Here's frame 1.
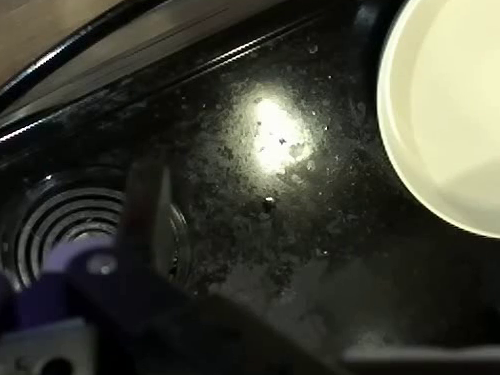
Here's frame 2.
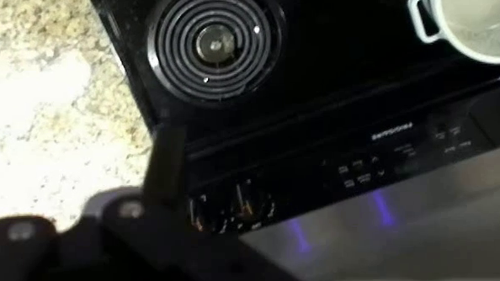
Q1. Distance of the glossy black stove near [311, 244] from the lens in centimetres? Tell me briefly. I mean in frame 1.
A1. 74.3 centimeters, roughly.

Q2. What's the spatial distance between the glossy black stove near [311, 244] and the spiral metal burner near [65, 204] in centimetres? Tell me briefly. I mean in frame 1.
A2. Just about 24.5 centimeters.

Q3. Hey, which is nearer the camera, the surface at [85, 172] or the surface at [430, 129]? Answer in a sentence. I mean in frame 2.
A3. It's the surface at [430, 129].

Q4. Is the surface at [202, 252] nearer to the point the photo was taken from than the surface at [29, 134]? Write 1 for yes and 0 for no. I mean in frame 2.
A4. 1

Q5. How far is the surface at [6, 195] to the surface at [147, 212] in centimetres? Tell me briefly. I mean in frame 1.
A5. 59.7 centimeters or so.

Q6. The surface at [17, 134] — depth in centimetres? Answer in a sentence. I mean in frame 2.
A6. The surface at [17, 134] sits about 110.5 centimeters away.

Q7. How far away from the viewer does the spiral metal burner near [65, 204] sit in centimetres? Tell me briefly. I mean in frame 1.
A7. 69.9 centimeters from the camera.

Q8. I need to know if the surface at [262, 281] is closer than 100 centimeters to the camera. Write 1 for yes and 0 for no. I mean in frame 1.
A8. 1

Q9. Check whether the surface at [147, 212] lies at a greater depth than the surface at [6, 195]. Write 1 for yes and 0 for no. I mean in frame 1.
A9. 0

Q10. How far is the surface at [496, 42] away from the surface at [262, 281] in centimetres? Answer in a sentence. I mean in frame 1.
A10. I'd say 32.3 centimeters.

